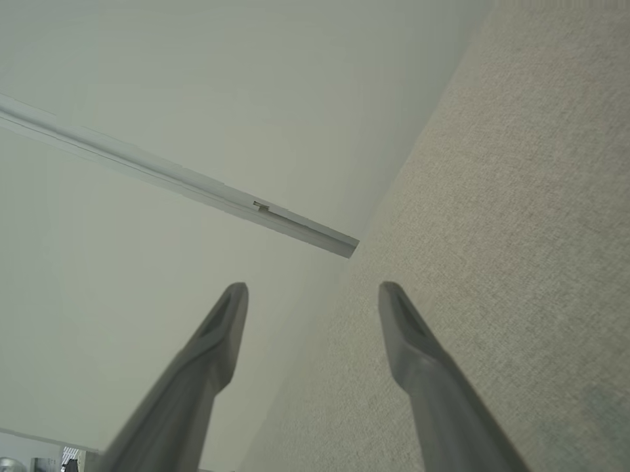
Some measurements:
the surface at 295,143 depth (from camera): 25.9 inches
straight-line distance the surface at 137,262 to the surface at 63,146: 11.0 inches
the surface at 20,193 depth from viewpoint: 26.3 inches
